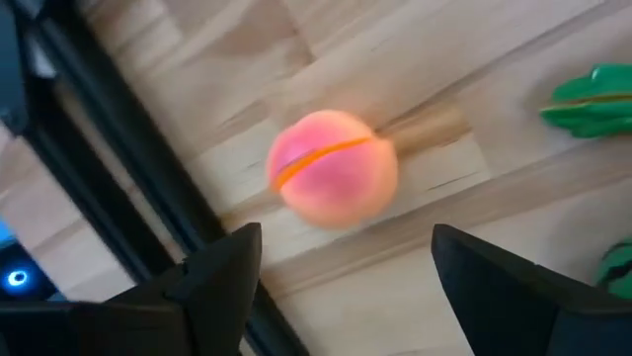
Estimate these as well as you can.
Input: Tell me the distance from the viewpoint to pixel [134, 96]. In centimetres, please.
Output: Approx. 18.7 centimetres
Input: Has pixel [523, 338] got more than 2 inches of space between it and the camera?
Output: Yes
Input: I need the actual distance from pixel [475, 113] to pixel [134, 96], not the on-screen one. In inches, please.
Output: Approx. 7.3 inches
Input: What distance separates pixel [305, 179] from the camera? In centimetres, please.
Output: Approx. 12.9 centimetres
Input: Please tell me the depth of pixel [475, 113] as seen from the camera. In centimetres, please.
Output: Approx. 14.3 centimetres
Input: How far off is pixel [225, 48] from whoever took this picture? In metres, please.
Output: Approx. 0.164 metres
